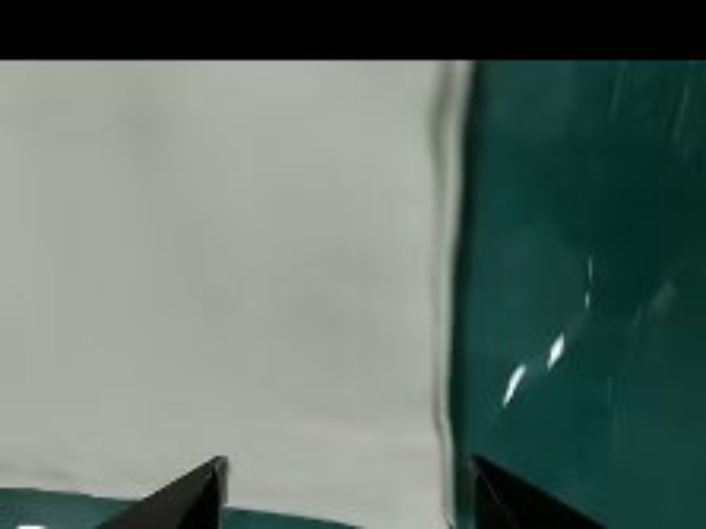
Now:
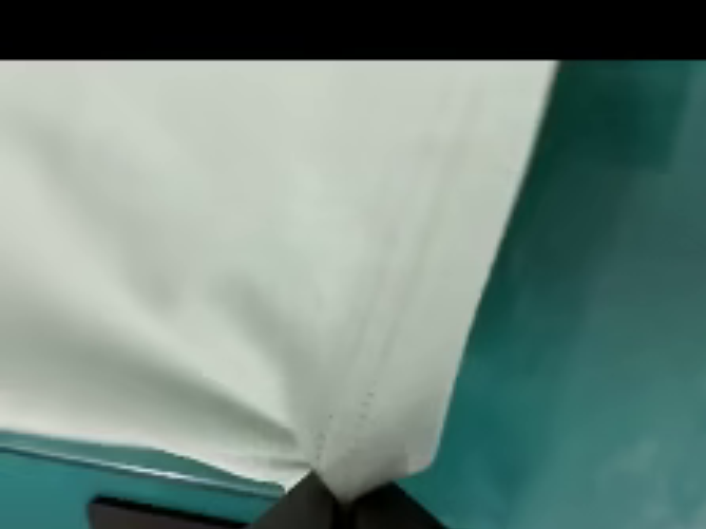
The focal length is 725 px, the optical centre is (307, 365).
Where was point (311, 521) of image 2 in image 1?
on the gripper
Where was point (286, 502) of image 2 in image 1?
on the gripper
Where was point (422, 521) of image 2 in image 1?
on the gripper
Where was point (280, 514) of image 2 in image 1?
on the gripper
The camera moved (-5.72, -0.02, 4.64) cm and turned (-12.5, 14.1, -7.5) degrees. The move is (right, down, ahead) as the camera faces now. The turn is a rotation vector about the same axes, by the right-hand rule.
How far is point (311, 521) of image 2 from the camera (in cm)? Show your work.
Match in image 1: it moves with the camera, so can't triangulate
Estimated depth ≈ 13.0 cm
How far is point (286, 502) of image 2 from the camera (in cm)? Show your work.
Match in image 1: it moves with the camera, so can't triangulate
Estimated depth ≈ 13.9 cm
